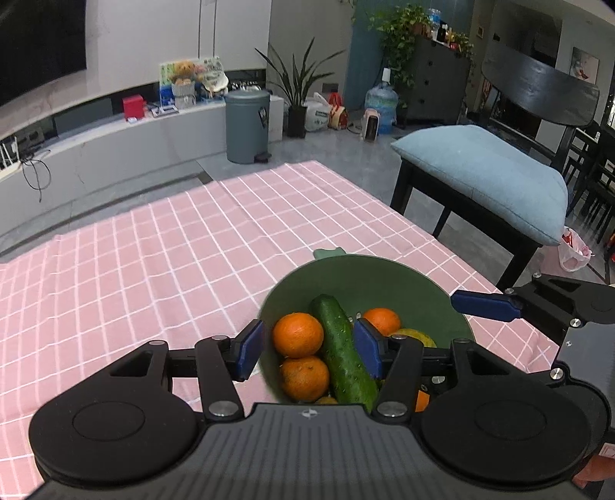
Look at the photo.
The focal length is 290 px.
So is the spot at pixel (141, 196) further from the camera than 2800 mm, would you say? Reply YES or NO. NO
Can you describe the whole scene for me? A gripper with blue-tipped fingers is held over a green bowl of produce on a table with a checked cloth, and part of another dark robotic device shows at the right edge. Behind the table is a room with a grey floor, a cushioned dark chair, potted plants, a bin and a long white ledge with things on it.
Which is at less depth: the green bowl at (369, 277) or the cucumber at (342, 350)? cucumber
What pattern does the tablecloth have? It has a grid of pale lines forming pink squares.
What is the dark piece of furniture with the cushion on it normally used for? Sitting on
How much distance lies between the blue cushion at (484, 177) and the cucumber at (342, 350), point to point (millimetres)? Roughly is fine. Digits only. 476
